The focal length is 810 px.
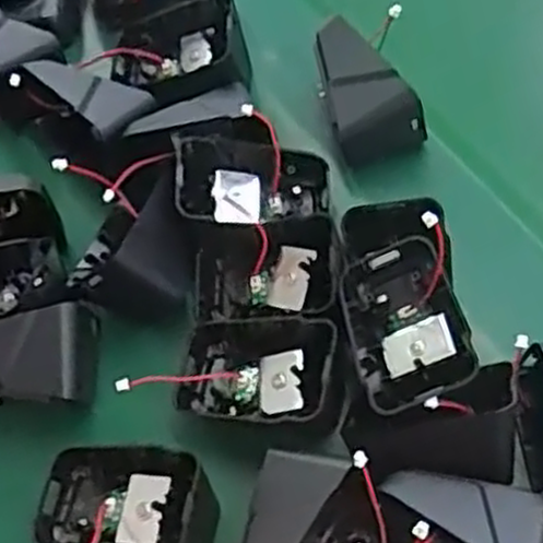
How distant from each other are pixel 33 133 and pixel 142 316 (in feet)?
0.43

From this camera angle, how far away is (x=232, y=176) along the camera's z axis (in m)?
0.39

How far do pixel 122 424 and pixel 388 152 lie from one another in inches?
7.15

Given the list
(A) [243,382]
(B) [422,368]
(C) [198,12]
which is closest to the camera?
(B) [422,368]

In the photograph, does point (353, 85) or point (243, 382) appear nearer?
point (243, 382)

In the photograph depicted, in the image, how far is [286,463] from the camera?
310 millimetres

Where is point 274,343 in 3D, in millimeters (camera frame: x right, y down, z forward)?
(2, 30, 341)

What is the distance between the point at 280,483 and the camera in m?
0.31

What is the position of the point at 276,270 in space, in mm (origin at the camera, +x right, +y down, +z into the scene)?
(3, 0, 368)

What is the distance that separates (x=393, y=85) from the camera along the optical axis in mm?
375

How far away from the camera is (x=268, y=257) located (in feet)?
1.20

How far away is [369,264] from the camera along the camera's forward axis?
0.34 m

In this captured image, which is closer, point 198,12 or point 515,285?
point 515,285

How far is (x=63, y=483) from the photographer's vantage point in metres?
0.33

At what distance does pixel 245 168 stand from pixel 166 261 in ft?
0.21

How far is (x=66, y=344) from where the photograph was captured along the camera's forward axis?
1.116 ft

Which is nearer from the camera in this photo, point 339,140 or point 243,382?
point 243,382

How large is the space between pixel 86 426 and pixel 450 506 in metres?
0.16

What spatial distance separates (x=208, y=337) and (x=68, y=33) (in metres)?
0.21

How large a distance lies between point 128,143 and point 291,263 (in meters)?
0.09

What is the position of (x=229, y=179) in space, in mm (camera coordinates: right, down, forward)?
(-19, -43, 391)

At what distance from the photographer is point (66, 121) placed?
1.431ft

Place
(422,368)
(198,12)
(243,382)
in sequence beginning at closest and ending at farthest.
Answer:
(422,368)
(243,382)
(198,12)
